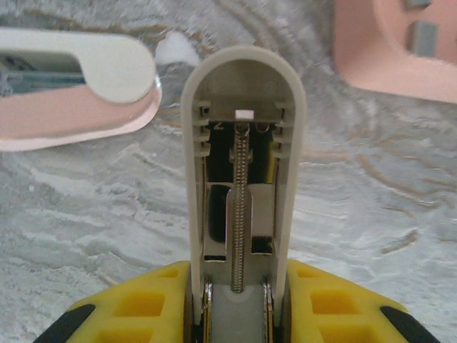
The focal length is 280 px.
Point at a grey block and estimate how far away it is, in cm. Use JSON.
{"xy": [424, 32], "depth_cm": 14.9}
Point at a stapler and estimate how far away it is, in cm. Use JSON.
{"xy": [73, 87], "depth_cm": 10.1}
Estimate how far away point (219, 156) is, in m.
0.070
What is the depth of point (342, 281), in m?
0.073
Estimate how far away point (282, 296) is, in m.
0.069
